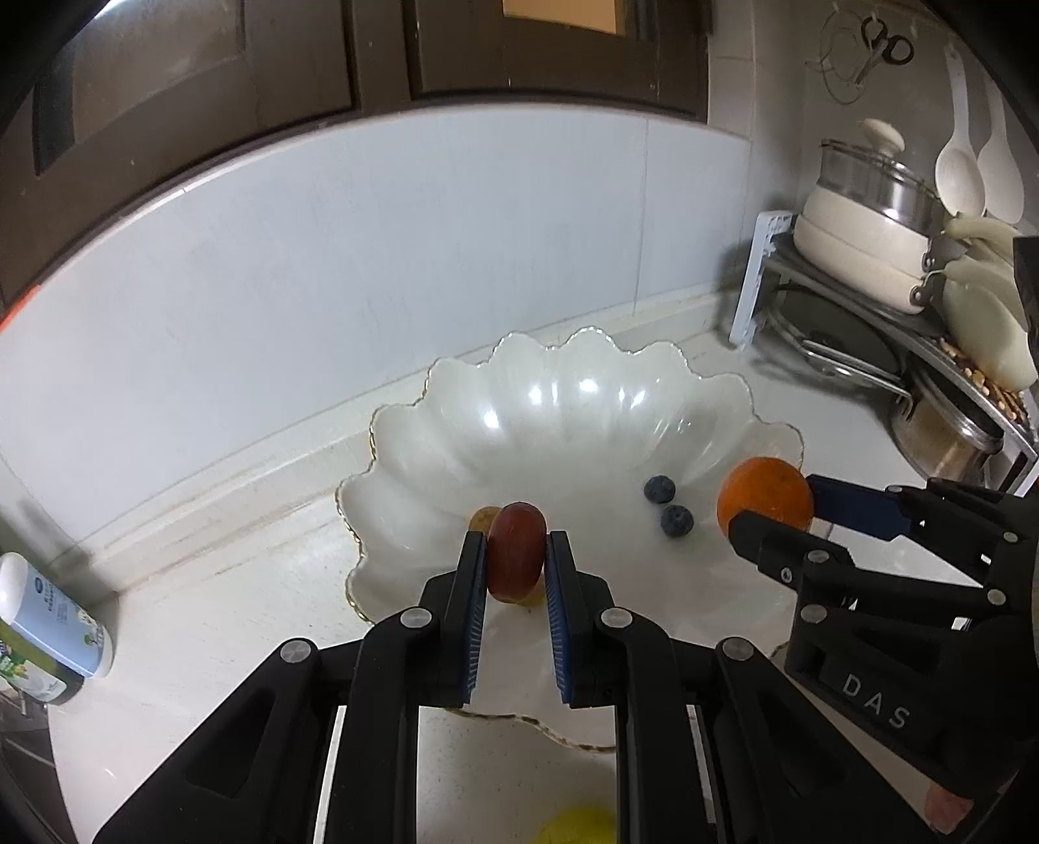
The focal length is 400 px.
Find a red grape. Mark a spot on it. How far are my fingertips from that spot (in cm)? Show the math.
Where the fingertips would meet: at (514, 545), depth ≈ 13.1 cm
Red grape: at (515, 552), depth ≈ 11.3 cm
Ahead = object depth - fingertip depth = 11.3 - 13.1 = -1.8 cm
Right of the fingertips ≈ 0.0 cm
Down from the fingertips ≈ -0.2 cm
Distance = √(ahead² + right² + down²) = √((-1.8)² + 0.0² + (-0.2)²) = 1.8 cm
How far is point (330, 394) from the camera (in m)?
0.266
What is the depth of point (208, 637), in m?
0.200
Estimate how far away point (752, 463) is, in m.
0.145
